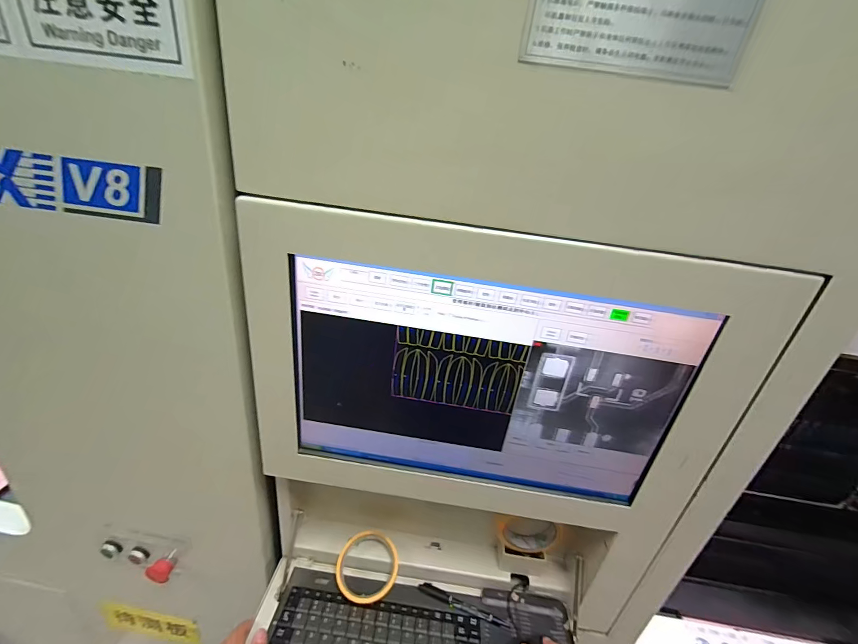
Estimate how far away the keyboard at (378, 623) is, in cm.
48.8
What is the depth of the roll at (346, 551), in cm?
54.1
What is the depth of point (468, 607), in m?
0.521
